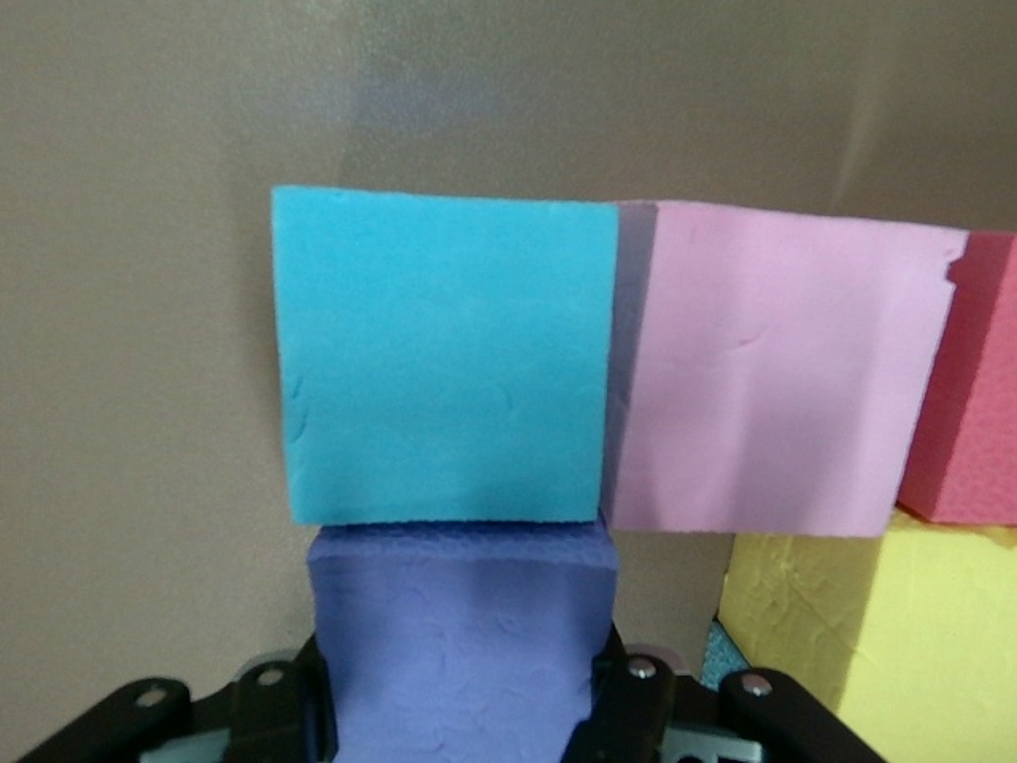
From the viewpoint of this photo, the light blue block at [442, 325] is 4.1 in away.
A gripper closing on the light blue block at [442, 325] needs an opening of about 2.2 in.
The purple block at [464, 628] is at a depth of 4.3 in.
